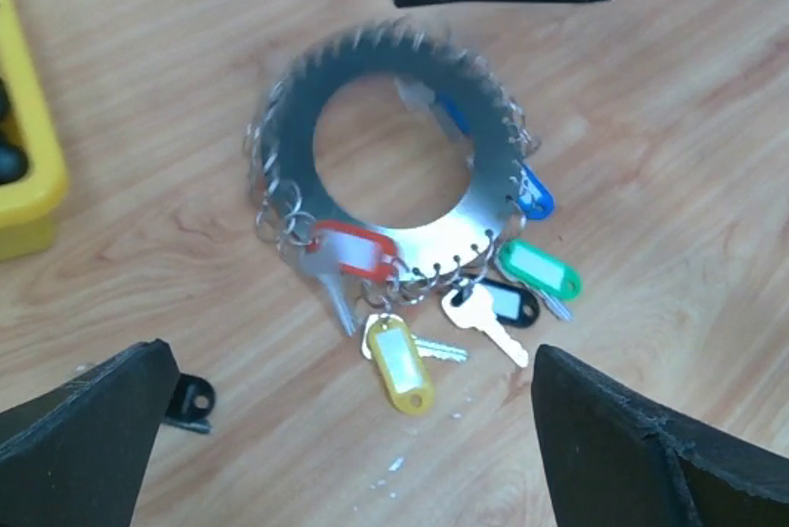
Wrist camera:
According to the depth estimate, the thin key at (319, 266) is 318 mm from the camera.
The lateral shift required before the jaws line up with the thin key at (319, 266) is 15 mm to the left.
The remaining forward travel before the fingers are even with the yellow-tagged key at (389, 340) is 92 mm.
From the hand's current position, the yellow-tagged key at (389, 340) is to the right.
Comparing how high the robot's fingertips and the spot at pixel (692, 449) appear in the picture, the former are higher.
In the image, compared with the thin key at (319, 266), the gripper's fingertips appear lower.
